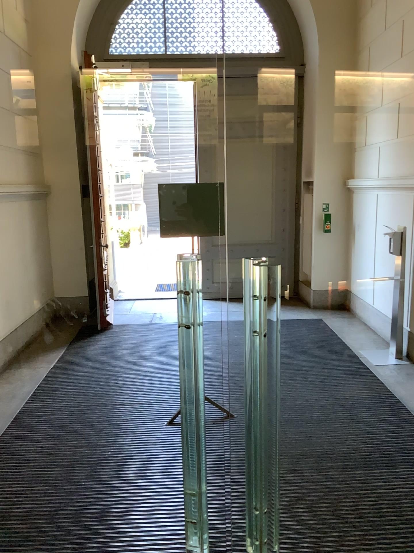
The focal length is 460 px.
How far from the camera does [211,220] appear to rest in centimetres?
347

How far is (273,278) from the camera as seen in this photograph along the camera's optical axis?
145 cm

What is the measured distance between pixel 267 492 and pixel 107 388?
1.91 metres

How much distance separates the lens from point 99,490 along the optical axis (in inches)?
108

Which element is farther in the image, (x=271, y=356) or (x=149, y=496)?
(x=149, y=496)

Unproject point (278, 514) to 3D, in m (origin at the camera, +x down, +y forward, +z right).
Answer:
(1.33, 2.51, 0.39)

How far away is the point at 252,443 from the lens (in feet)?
10.5

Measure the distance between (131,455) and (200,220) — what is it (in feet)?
5.68

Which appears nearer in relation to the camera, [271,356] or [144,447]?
[271,356]

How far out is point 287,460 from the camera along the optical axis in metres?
2.99

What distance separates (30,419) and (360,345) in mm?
3347

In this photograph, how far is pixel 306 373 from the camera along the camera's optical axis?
4305 millimetres

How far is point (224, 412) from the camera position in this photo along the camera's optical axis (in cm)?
356

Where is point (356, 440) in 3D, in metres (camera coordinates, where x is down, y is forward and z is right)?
(1.19, 3.20, 1.05)

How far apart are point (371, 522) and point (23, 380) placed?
3.16m

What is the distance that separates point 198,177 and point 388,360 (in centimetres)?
359

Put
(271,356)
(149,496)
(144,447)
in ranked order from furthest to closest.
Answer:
(144,447), (149,496), (271,356)

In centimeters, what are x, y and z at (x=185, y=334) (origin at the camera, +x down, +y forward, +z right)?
(23, 163, -7)

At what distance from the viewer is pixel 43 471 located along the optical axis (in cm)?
294

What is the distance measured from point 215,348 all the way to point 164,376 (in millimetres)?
790

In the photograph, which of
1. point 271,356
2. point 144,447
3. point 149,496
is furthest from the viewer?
point 144,447

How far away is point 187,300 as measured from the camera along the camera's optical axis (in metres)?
1.59
